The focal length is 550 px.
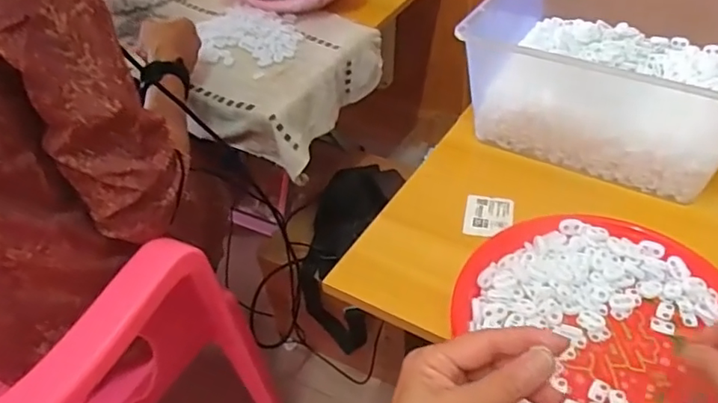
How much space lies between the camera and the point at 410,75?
122.8 cm

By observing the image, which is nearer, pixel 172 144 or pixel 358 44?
pixel 172 144

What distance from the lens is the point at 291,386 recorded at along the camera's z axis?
38.36 inches

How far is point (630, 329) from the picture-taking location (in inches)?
17.76

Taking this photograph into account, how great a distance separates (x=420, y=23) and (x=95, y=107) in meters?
0.83

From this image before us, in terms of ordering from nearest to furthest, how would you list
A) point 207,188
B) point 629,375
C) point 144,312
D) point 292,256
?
point 629,375
point 144,312
point 207,188
point 292,256

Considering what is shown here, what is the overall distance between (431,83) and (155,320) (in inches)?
32.37

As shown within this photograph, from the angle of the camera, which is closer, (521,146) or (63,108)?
(63,108)

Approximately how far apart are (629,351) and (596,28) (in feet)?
1.49

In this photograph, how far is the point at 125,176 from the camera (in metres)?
0.50

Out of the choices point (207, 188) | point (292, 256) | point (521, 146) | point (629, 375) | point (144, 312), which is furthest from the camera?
point (292, 256)

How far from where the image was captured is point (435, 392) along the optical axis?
0.30 metres

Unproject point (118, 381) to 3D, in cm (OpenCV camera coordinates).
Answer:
(-28.3, 21.3, 68.2)

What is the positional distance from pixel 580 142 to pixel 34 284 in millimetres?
553

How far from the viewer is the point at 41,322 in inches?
22.34

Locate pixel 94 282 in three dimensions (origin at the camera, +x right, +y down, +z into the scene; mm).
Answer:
(-257, 79, 563)

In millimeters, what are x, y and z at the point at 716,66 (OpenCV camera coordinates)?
(428, -161, 631)

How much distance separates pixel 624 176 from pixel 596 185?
0.07 meters

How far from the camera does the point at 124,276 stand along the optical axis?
1.761ft

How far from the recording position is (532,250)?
0.50 meters

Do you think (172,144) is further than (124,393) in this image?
No

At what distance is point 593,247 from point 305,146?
0.41m

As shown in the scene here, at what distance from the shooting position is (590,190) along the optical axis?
63.4 cm
